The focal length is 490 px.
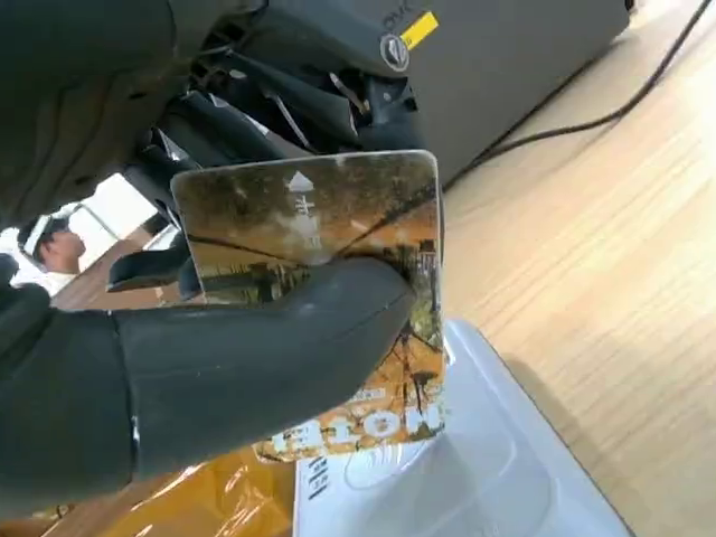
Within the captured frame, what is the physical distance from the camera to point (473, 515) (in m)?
0.111

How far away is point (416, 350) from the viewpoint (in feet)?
0.424

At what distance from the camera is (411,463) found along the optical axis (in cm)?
13.9

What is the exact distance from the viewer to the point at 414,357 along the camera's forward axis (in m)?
0.129

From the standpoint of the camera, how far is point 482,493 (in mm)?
114
